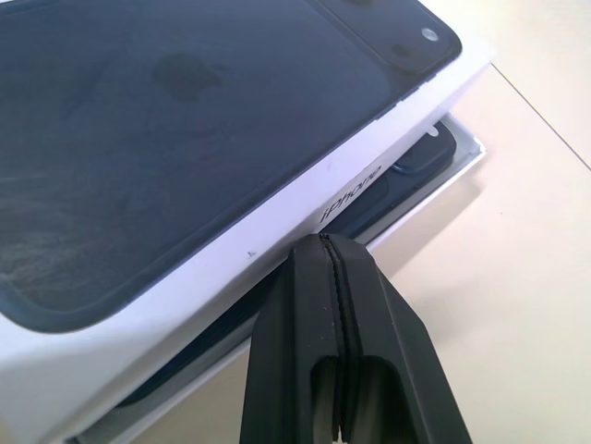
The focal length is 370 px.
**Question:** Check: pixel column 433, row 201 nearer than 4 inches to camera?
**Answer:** No.

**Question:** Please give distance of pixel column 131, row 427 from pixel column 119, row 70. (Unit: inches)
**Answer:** Around 3.3 inches.

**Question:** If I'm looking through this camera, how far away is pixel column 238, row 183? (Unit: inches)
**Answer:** Around 3.3 inches.

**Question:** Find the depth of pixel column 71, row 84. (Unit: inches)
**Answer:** Around 3.3 inches.

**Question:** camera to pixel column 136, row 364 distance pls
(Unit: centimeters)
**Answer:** Around 6.8 centimeters.

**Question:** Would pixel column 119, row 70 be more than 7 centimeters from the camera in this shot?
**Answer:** Yes.

